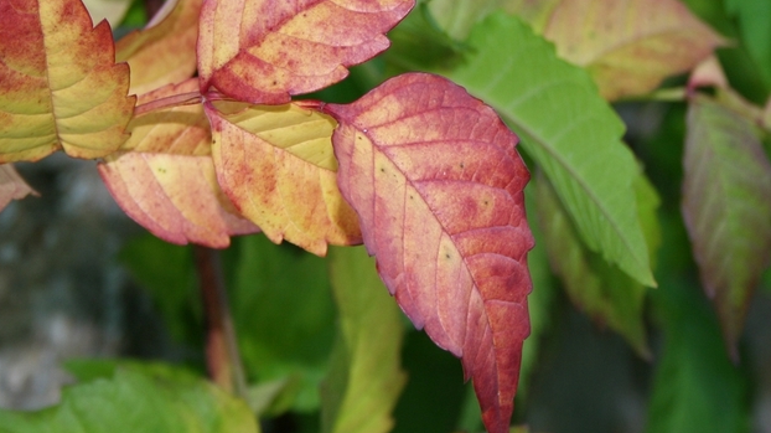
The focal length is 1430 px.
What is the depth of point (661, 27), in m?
0.257
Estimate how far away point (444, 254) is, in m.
0.186
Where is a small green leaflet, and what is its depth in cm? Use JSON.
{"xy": [563, 134], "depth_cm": 23.5}
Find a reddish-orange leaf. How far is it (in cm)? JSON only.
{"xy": [445, 222], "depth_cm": 18.6}
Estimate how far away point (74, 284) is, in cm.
30.2
